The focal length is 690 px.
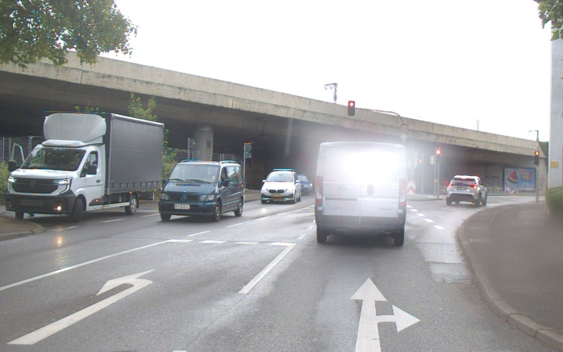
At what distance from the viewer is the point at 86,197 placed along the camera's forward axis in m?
21.0

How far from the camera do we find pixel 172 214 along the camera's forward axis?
22.1 m

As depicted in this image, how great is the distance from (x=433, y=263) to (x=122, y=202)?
1401 centimetres

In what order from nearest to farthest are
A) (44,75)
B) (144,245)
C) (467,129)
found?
1. (144,245)
2. (44,75)
3. (467,129)

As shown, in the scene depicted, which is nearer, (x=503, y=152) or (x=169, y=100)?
(x=169, y=100)

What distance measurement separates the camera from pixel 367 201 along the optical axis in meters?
14.8

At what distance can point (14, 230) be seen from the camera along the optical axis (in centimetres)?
1765

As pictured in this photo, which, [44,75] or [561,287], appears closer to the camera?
[561,287]

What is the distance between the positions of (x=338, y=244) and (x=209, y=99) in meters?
34.1

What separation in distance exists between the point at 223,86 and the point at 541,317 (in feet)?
140

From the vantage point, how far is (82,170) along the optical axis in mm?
20847

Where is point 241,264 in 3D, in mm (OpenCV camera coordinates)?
(-690, 1471, 12037)

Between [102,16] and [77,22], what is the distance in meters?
1.00

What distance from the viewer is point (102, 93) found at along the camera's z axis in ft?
147

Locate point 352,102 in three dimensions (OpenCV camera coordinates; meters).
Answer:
(5.09, -5.00, 49.45)

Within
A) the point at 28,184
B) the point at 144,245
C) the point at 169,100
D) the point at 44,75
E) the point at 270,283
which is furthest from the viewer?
the point at 169,100

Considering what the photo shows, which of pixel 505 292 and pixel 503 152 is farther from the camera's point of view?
pixel 503 152

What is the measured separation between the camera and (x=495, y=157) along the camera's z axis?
78.8m

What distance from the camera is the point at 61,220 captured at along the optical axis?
21.2 metres

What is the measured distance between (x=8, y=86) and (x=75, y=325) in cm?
3724

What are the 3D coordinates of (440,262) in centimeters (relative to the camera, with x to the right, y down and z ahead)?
(304, 158, 1301)

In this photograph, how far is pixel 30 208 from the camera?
2019 centimetres

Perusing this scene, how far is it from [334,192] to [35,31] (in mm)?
12034
